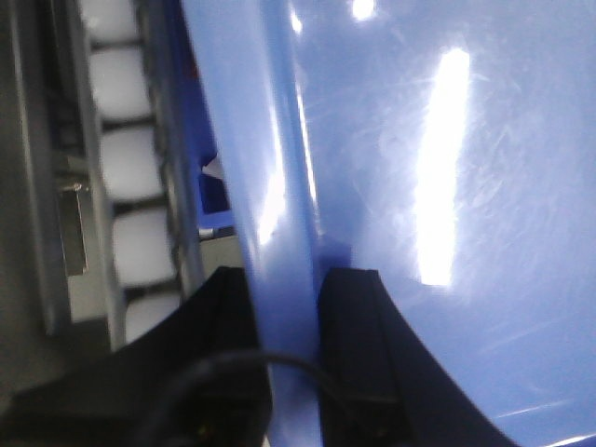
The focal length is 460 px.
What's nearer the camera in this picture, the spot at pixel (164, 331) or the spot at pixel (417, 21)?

The spot at pixel (164, 331).

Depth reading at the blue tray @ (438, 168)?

13.5cm.

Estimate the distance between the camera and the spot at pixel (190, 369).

6.8cm.

